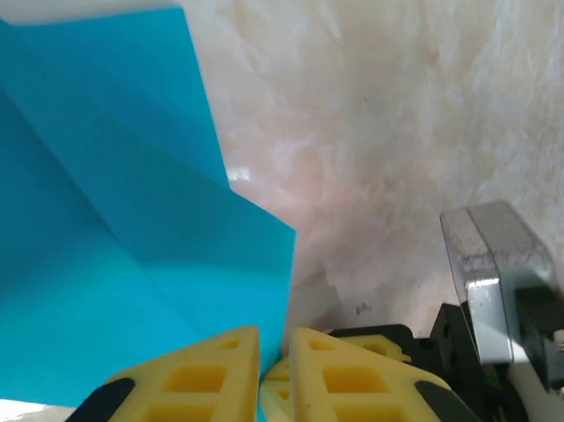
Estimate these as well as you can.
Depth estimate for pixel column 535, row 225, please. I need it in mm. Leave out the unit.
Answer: 363
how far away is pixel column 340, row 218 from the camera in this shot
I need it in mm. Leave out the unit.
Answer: 182
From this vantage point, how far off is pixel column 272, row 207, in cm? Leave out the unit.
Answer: 15.4
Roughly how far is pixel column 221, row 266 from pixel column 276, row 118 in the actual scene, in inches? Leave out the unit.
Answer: 2.5
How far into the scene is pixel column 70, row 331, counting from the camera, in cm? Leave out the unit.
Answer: 10.6
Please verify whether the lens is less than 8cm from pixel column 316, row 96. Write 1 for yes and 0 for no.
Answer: 0
